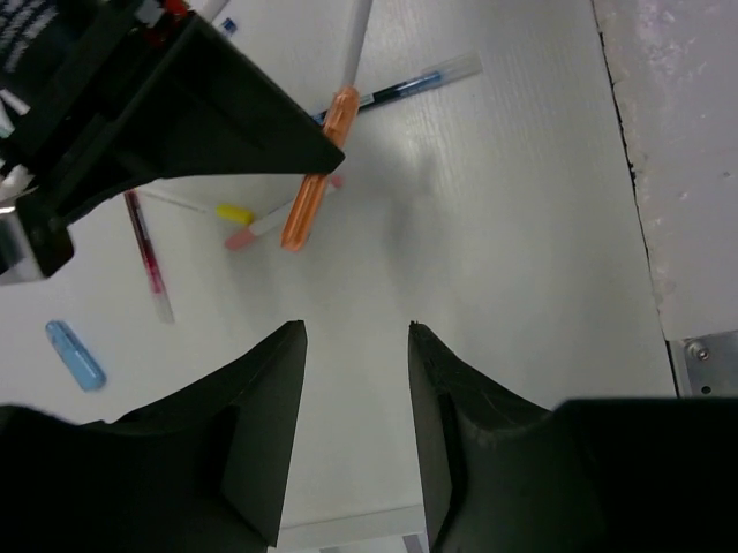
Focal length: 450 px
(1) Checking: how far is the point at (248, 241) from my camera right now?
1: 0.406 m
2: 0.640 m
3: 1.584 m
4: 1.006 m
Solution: 1
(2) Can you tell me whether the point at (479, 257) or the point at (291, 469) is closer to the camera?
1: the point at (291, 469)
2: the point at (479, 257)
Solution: 2
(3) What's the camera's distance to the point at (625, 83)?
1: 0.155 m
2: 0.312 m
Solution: 2
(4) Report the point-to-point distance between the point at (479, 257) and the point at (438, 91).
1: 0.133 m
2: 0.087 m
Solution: 1
